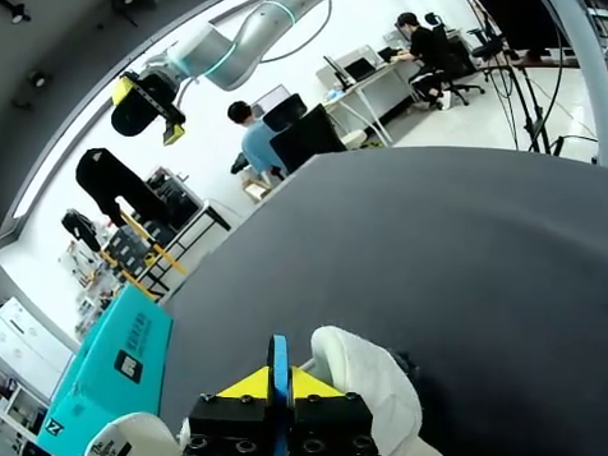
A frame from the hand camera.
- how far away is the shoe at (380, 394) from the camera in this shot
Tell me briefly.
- The shoe at (380, 394) is at a depth of 3.5 inches.
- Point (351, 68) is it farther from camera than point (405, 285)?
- yes
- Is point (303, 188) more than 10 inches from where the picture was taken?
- yes
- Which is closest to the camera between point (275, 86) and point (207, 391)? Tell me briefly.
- Of point (275, 86) and point (207, 391), the lower depth value goes to point (207, 391).
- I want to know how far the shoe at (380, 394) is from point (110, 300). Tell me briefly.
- The Euclidean distance from the shoe at (380, 394) to point (110, 300) measures 125.3 inches.
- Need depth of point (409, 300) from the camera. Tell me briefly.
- Measured from the camera, point (409, 300) is 9.4 inches away.
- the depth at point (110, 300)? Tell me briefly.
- The z-distance from the camera to point (110, 300) is 91.8 inches.
